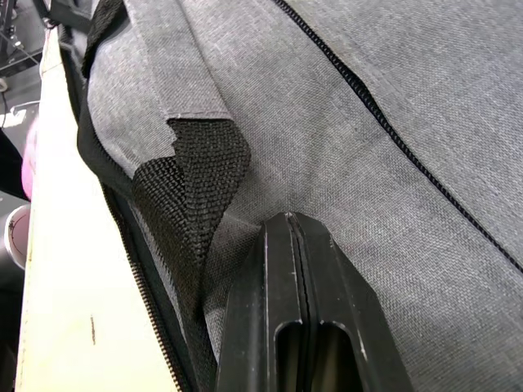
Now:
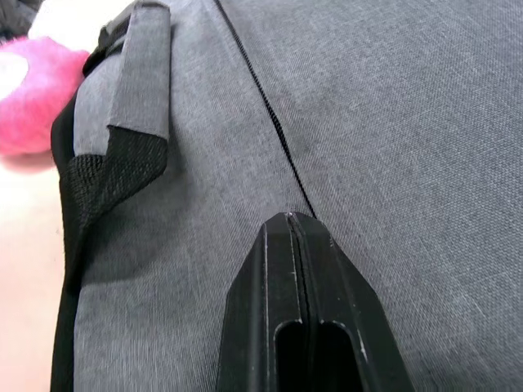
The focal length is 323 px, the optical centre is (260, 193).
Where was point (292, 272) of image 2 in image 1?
on the gripper
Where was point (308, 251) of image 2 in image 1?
on the gripper
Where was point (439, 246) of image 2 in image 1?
out of view
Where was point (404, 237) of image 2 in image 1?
out of view
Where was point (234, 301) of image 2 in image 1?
on the gripper
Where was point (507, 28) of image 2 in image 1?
out of view
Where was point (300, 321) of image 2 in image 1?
on the gripper
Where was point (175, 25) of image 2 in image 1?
out of view
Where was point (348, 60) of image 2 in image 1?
out of view
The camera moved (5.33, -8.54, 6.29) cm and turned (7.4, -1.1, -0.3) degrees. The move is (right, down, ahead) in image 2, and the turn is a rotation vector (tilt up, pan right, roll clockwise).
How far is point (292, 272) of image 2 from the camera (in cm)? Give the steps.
Match in image 1: it moves with the camera, so can't triangulate
Estimated depth ≈ 6.7 cm
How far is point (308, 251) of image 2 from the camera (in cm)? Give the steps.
Match in image 1: it moves with the camera, so can't triangulate
Estimated depth ≈ 7.1 cm
